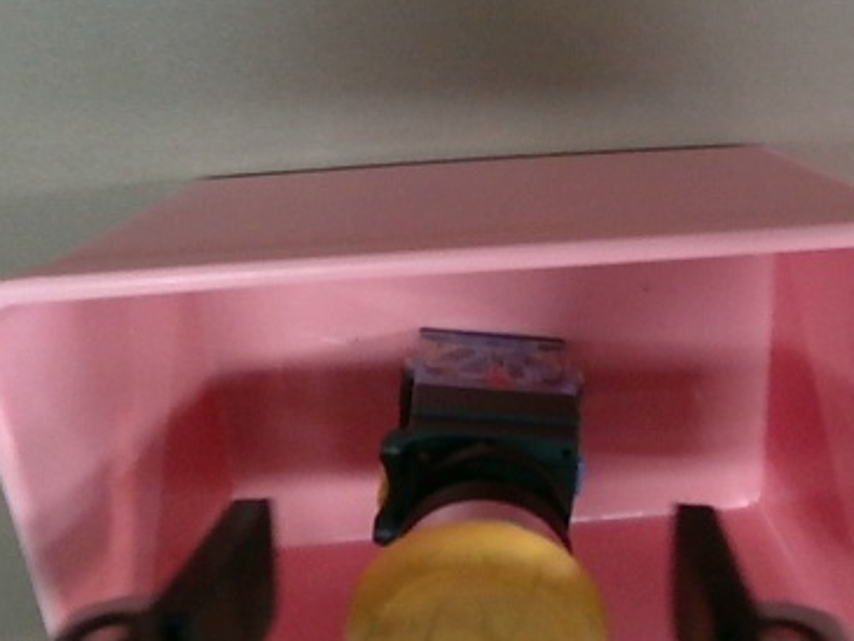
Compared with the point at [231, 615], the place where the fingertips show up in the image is higher.
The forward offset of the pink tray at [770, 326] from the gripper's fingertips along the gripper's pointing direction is 0.05 metres.
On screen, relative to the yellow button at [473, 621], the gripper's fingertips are higher.
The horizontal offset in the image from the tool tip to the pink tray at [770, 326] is 0.06 metres right.
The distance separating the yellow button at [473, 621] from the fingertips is 0.04 metres.
